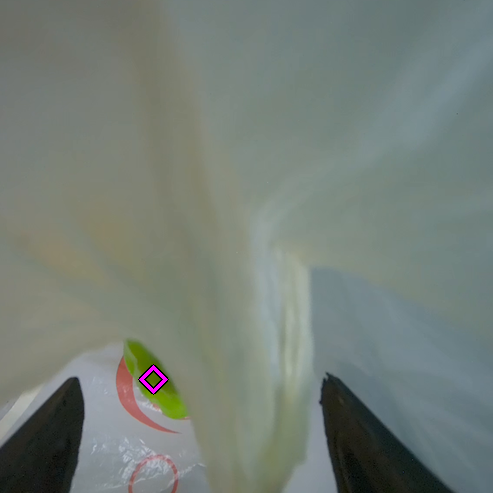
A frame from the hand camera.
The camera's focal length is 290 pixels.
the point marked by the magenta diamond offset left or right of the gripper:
Left by 3.0 centimeters
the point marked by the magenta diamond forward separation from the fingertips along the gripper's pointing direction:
5.7 centimeters
